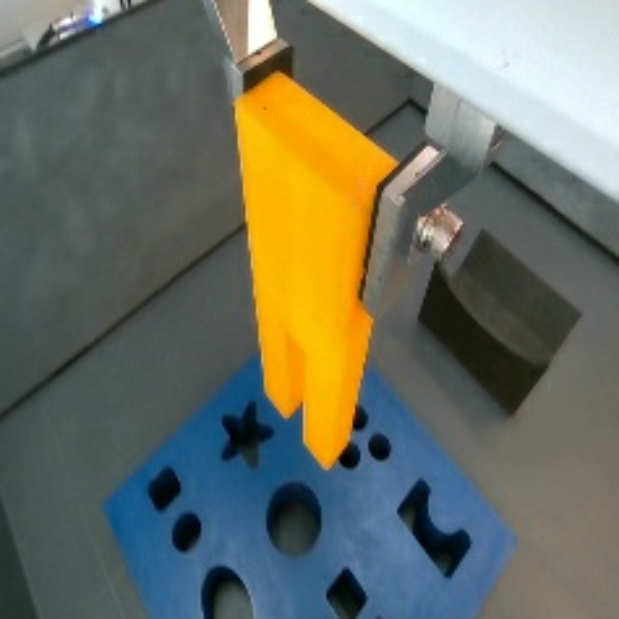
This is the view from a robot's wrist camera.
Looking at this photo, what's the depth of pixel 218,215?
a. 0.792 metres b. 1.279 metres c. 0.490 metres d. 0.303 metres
c. 0.490 metres
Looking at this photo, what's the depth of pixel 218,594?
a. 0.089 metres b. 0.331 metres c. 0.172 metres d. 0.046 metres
b. 0.331 metres
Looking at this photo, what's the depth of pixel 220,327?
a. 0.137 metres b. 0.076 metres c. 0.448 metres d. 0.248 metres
c. 0.448 metres
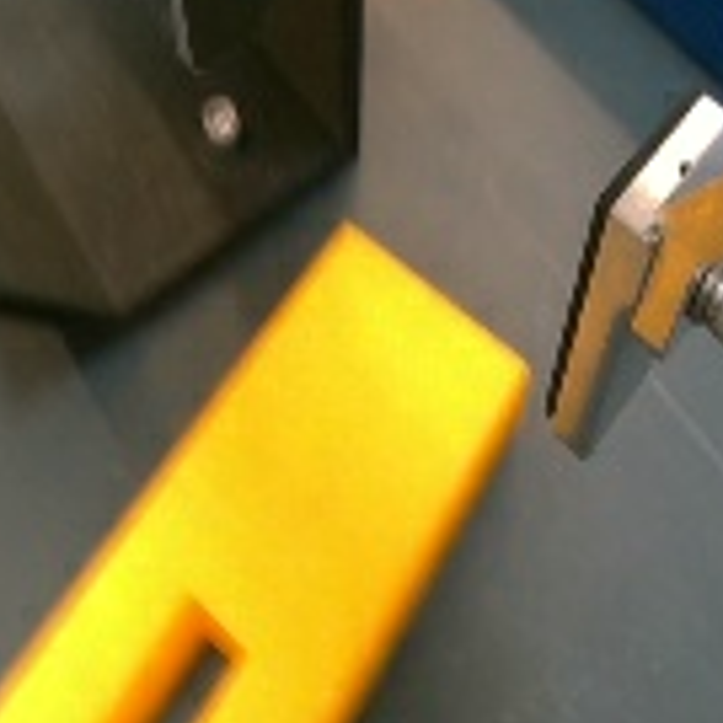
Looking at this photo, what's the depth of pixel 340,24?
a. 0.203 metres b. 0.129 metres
a. 0.203 metres
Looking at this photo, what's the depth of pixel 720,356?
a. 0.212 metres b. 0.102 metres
a. 0.212 metres
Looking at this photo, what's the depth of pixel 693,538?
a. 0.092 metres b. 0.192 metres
b. 0.192 metres
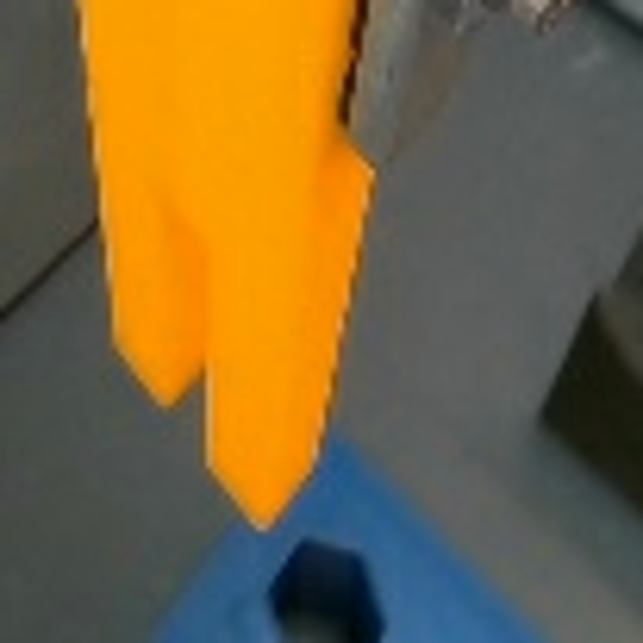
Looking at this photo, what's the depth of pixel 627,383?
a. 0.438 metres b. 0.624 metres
a. 0.438 metres
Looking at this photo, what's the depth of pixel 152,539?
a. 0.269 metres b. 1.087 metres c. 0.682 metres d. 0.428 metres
d. 0.428 metres
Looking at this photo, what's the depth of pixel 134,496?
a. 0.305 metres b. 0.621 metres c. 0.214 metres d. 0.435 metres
d. 0.435 metres
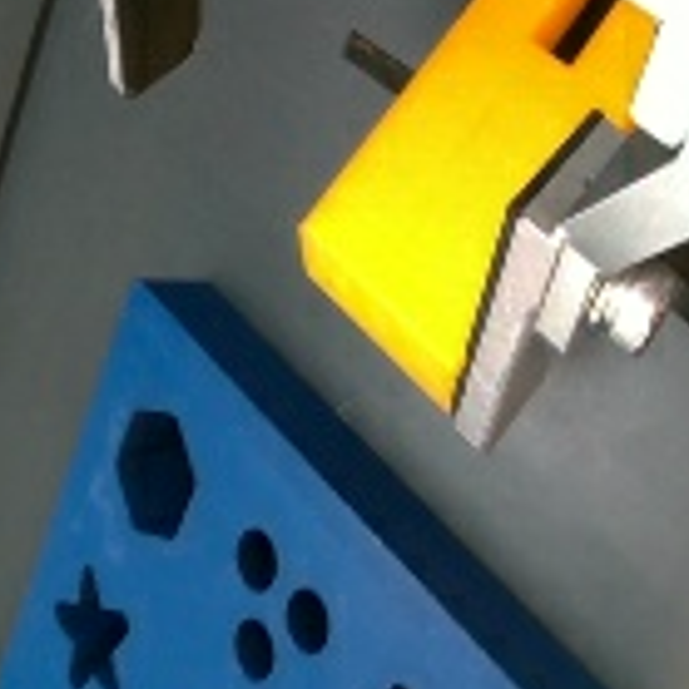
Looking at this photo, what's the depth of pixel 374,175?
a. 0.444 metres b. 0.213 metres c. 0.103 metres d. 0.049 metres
b. 0.213 metres
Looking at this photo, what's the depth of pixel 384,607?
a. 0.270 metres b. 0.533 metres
a. 0.270 metres
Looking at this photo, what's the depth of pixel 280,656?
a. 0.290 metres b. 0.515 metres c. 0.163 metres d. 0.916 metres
a. 0.290 metres
